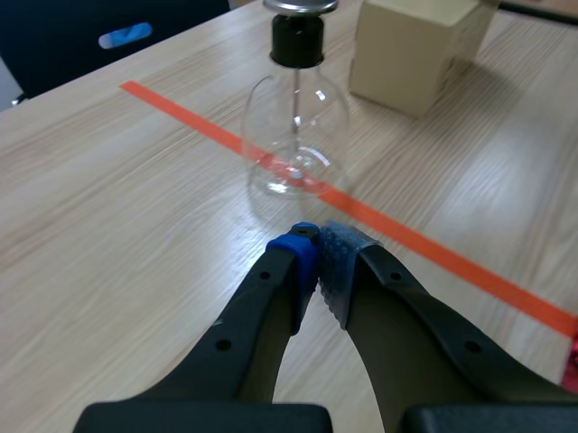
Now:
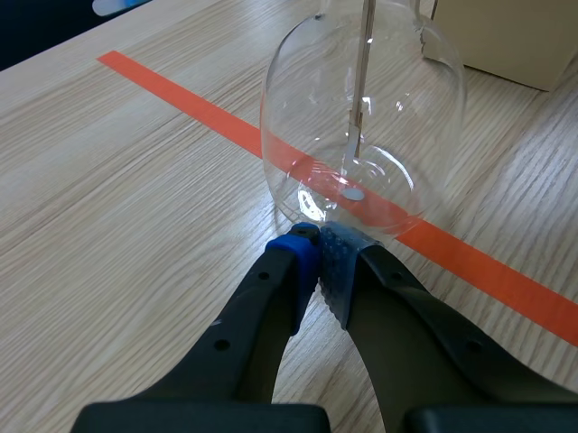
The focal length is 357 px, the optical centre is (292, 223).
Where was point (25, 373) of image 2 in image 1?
[103, 268]
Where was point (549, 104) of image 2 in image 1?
[419, 126]
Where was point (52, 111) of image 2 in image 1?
[92, 121]
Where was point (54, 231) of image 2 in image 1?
[107, 195]
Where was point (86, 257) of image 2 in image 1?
[131, 209]
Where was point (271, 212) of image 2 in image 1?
[246, 185]
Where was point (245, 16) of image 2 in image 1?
[227, 60]
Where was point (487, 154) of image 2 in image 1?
[377, 154]
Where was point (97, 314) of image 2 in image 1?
[143, 238]
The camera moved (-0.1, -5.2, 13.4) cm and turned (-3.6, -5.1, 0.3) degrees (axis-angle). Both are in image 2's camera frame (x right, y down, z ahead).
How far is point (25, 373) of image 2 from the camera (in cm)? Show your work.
Match in image 1: (103, 268)
Lens distortion: small
With the camera's turn undone = (103, 268) rotated by (3.6, 5.1, -0.3) degrees = (143, 245)
Disparity in y = 245 − 373 = -128 px
Pixels from centre = 245 − 223 = 22 px
Depth = (focal length × move down − pixels from centre × move ahead) ÷ disparity = (357 × (-5.2) − 22 × 13.4) ÷ (-128) = (-1856.4 − 294.8) ÷ (-128) = -2151.2 ÷ (-128) = 16.8 cm
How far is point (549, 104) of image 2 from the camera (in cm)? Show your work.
Match in image 1: (419, 126)
Lens distortion: small
With the camera's turn undone = (419, 126) rotated by (3.6, 5.1, -0.3) degrees = (458, 97)
Disparity in x = 458 − 549 = -91 px
Pixels from centre = 458 − 292 = 166 px
Depth = (focal length × move right − pixels from centre × move ahead) ÷ disparity = (357 × (-0.1) − 166 × 13.4) ÷ (-91) = (-35.7 − 2224.4) ÷ (-91) = -2260.1 ÷ (-91) = 24.8 cm
